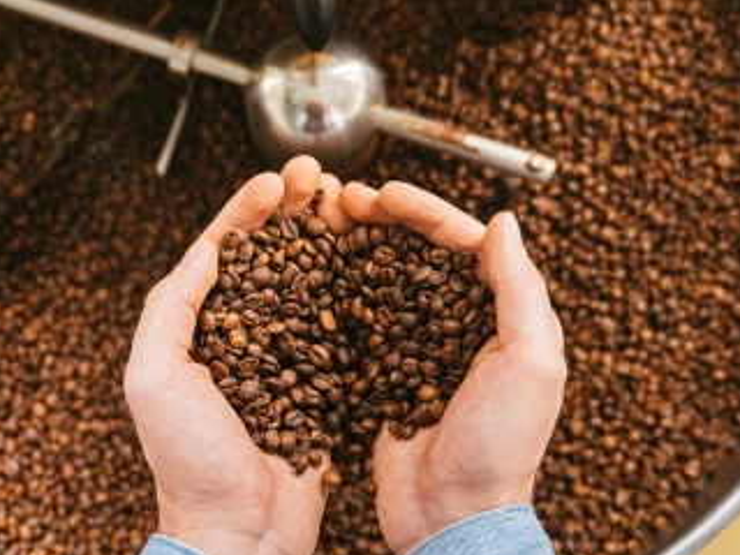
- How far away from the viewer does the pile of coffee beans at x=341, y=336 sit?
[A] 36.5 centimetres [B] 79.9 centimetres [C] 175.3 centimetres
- B
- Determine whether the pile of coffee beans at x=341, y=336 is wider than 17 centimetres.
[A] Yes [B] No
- B
